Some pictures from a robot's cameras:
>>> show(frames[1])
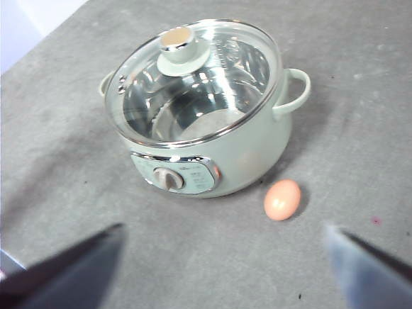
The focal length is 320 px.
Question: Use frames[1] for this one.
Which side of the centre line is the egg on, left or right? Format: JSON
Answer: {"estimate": "right"}

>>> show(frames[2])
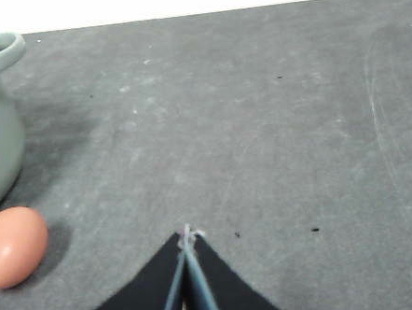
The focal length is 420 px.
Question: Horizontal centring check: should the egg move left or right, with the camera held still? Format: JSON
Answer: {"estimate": "right"}

